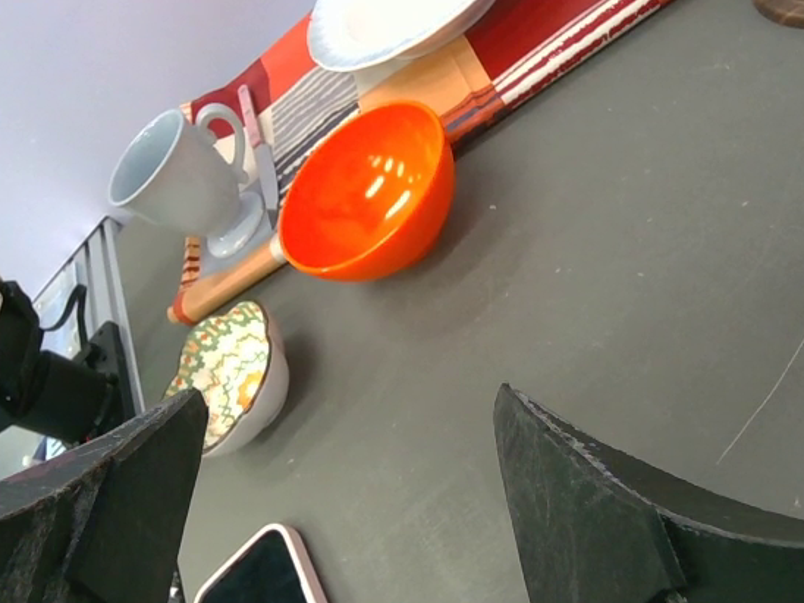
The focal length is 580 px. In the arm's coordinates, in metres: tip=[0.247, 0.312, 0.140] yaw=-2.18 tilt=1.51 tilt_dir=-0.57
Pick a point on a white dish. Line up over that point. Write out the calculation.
White dish: pixel (402, 12)
Where the gripper would land: (535, 523)
Offset right in the picture ≈ -0.022 m
Offset up in the picture ≈ 0.390 m
Picture right, in the arm's axes = (cos(yaw), sin(yaw)) = (cos(-2.18), sin(-2.18)) = (-0.572, -0.820)
Picture up, in the arm's axes = (-sin(yaw), cos(yaw)) = (0.820, -0.572)
Move = offset right × picture right + offset up × picture up = -0.022 × (-0.572, -0.820) + 0.390 × (0.820, -0.572) = (0.332, -0.205) m
Goal = tip + move = (0.247, 0.312) + (0.332, -0.205) = (0.579, 0.107) m
Length of the move = √(0.332² + (-0.205)²) = 0.390 m
Already lined up (within 0.02 m)? 0.390 ≥ 0.02, so no
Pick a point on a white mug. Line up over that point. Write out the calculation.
White mug: pixel (176, 166)
Where the gripper would land: (535, 523)
Offset right in the picture ≈ -0.177 m
Offset up in the picture ≈ 0.253 m
Picture right, in the arm's axes = (cos(yaw), sin(yaw)) = (cos(-2.18), sin(-2.18)) = (-0.572, -0.820)
Picture up, in the arm's axes = (-sin(yaw), cos(yaw)) = (0.820, -0.572)
Move = offset right × picture right + offset up × picture up = -0.177 × (-0.572, -0.820) + 0.253 × (0.820, -0.572) = (0.309, 0.000) m
Goal = tip + move = (0.247, 0.312) + (0.309, 0.000) = (0.556, 0.312) m
Length of the move = √(0.309² + 0.000²) = 0.309 m
Already lined up (within 0.02 m)? 0.309 ≥ 0.02, so no
